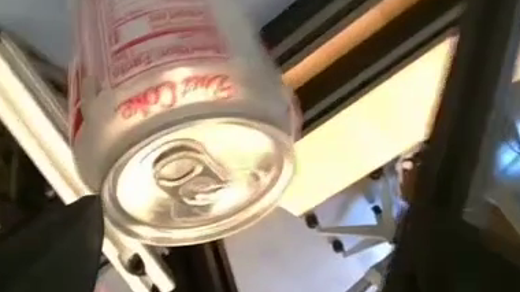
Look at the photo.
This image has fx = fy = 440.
Does the silver Diet Coke can at pixel (175,92) appear on the left or right relative to the tool tip?
left
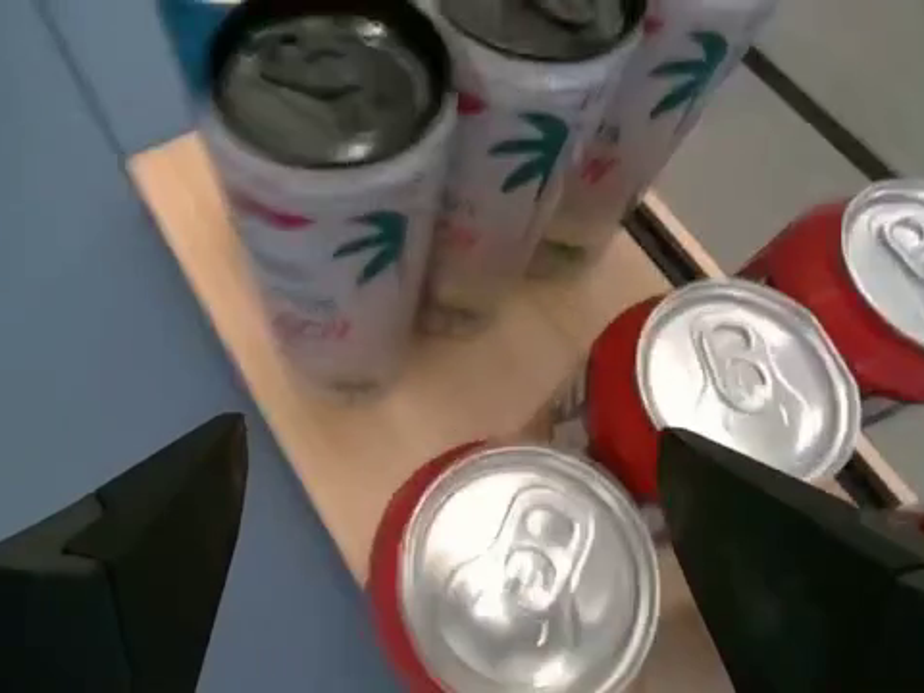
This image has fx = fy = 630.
Does the red can appear on the left or right relative to the tool tip?
right
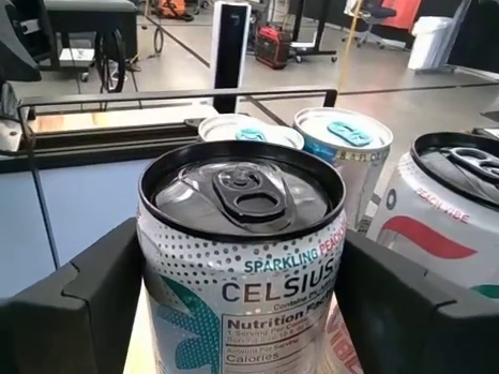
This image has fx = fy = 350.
Does the peach can at pixel (472,224) appear on the left or right relative to the tool tip?
right
